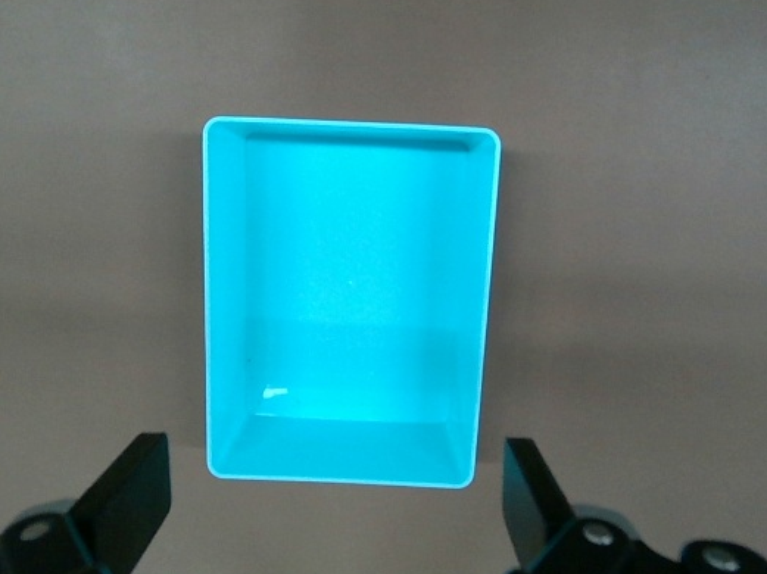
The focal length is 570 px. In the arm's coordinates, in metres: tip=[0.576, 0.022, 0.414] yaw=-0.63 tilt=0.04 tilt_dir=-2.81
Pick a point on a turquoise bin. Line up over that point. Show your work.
Turquoise bin: at (351, 228)
Going straight down, the gripper lands at: (373, 240)
Error right in the image ≈ -0.022 m
Error up in the image ≈ 0.012 m
Image right, in the arm's axes = (cos(yaw), sin(yaw)) = (cos(-0.63), sin(-0.63)) = (0.808, -0.589)
Image up, in the arm's axes = (-sin(yaw), cos(yaw)) = (0.589, 0.808)
Move = error right × image right + error up × image up = -0.022 × (0.808, -0.589) + 0.012 × (0.589, 0.808) = (-0.011, 0.023) m
Goal = tip + move = (0.576, 0.022) + (-0.011, 0.023) = (0.565, 0.045) m
Distance to move = √((-0.011)² + 0.023²) = 0.025 m
Lined up before the move (within 0.02 m)? 0.025 ≥ 0.02, so no
